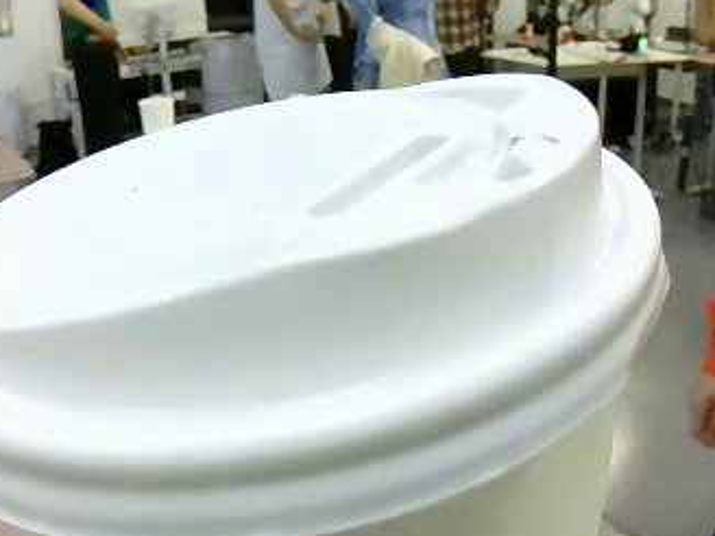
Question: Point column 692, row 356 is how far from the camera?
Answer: About 285 cm.

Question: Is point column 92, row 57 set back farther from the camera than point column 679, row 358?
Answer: Yes.

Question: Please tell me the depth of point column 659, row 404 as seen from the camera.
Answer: About 255 cm.

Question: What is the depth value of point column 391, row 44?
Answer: About 283 cm.

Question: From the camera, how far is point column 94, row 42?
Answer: About 425 cm.

